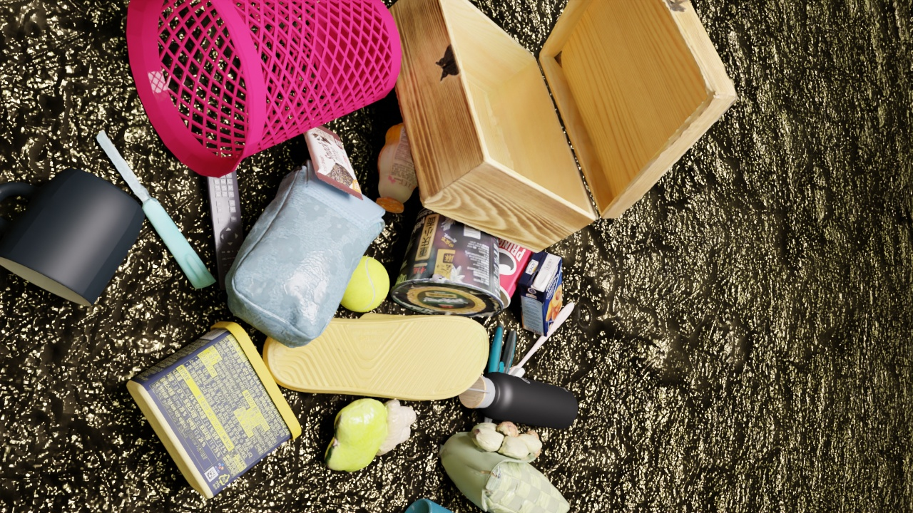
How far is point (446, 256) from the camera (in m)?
0.752
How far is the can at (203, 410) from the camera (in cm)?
63.9
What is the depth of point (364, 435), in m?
0.735
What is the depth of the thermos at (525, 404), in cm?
87.8
